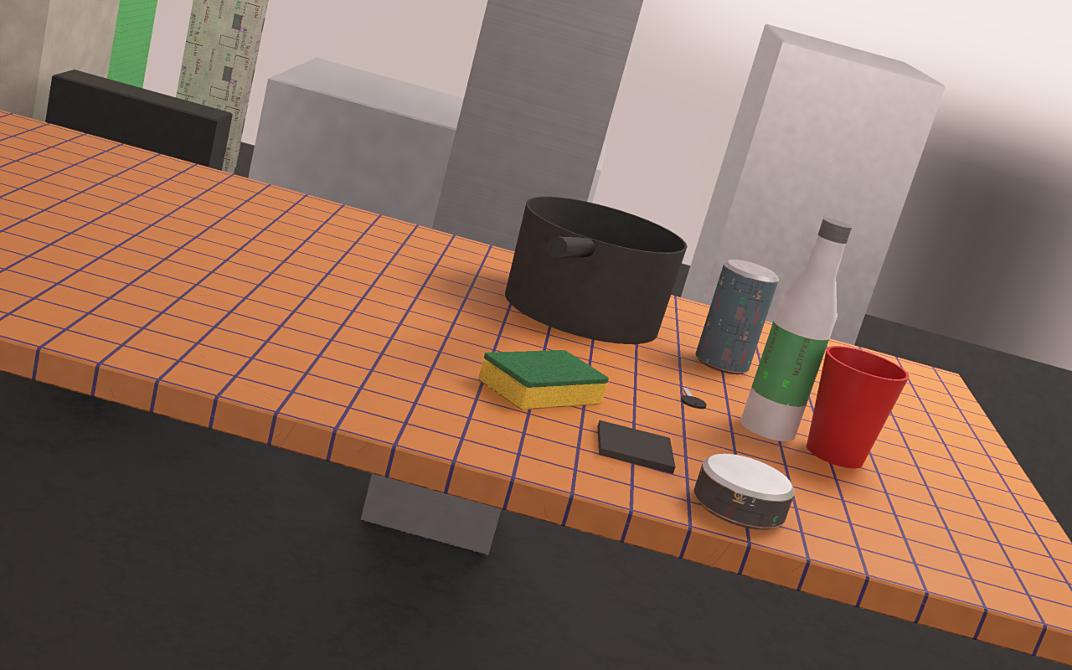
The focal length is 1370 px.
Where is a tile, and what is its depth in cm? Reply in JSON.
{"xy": [635, 446], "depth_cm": 128.3}
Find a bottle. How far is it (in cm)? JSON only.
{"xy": [797, 341], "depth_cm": 139.0}
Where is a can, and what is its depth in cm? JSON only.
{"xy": [736, 316], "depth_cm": 157.2}
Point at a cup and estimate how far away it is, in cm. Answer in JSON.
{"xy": [852, 404], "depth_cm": 137.1}
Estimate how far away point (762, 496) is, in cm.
117.9
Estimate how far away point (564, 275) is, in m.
1.57
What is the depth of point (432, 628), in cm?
263.1
